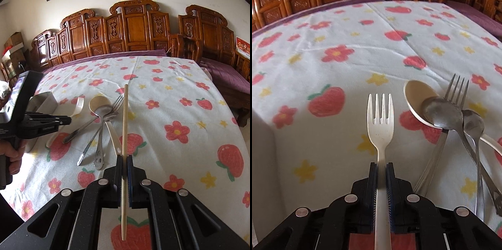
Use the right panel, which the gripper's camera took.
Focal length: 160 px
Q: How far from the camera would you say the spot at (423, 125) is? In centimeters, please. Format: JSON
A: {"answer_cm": 16.9}
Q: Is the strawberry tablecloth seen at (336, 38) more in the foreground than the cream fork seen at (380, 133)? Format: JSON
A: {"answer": false}
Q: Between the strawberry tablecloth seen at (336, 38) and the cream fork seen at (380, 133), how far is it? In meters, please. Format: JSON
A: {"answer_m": 0.238}
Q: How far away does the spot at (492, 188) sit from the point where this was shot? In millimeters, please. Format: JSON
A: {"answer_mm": 123}
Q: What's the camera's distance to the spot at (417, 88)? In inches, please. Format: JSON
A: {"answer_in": 6.5}
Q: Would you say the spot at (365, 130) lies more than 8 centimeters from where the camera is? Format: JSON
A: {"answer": true}
